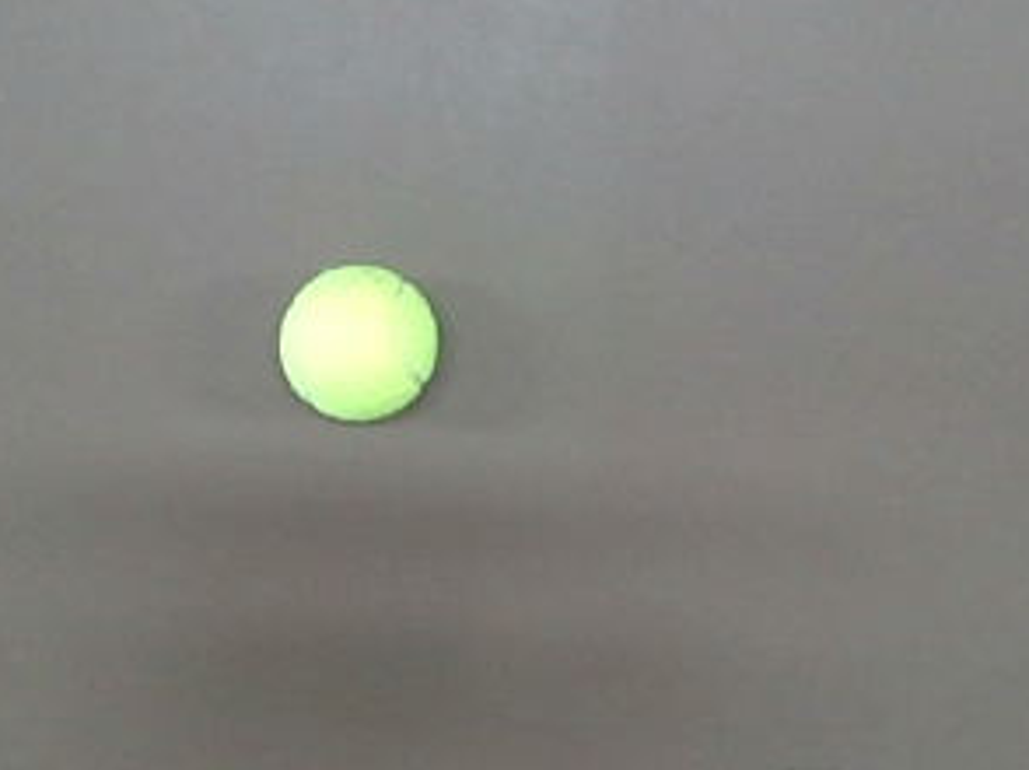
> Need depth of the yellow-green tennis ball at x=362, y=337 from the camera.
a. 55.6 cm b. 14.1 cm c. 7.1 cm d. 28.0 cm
a
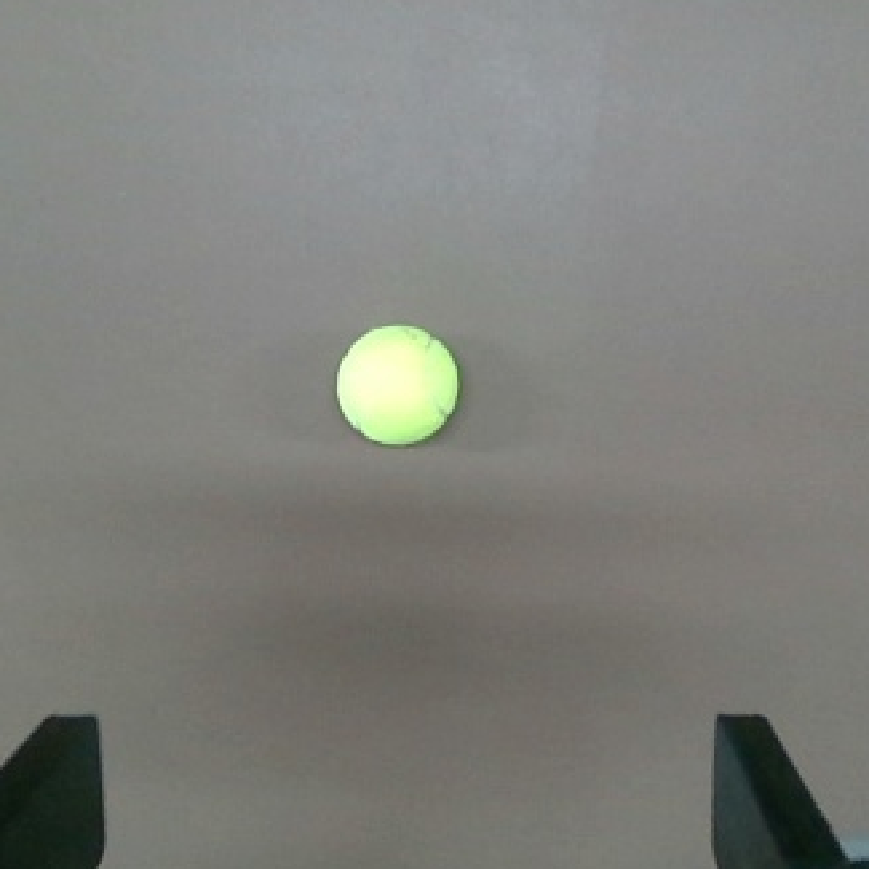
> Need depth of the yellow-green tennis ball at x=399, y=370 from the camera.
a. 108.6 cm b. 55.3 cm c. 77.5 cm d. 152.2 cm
b
